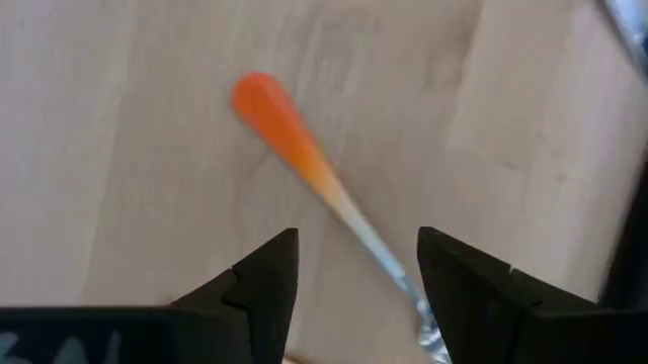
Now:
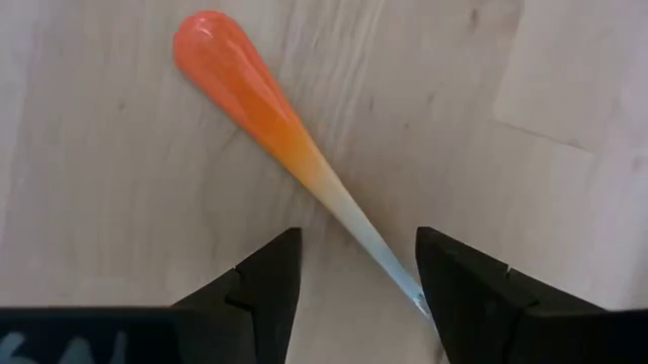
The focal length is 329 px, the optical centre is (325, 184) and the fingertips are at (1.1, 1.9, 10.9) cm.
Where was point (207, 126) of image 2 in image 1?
[245, 150]
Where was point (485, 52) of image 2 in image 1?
[439, 101]
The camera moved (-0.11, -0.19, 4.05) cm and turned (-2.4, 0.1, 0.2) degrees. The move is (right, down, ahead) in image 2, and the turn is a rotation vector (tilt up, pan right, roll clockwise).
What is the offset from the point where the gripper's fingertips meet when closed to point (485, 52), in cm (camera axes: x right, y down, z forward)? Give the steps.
In image 1: (439, 101)
Lens distortion: small
Without the rotation = (439, 101) rotated by (2.4, -0.1, -0.2) degrees = (439, 86)
Disparity in x = 439 - 485 = -46 px
Pixels from centre = 439 - 325 = 114 px
Depth = (focal length · move right - pixels from centre · move ahead) / disparity = (329 · (-0.11) - 114 · 4.05) / (-46) = (-36.19 - 461.7) / (-46) = -497.89 / (-46) = 10.8 cm
Right of the camera = (x - centre x) · depth / focal length = (485 - 325) · 10.8 / 329 = 5.3 cm
Down from the camera = (y - centre y) · depth / focal length = (52 - 184) · 10.8 / 329 = -4.3 cm
Offset = (right, down, depth) - fingertips = (5.3, -4.3, 10.8) - (1.1, 1.9, 10.9) = (4.2, -6.2, -0.1) cm
Between the fingers? no
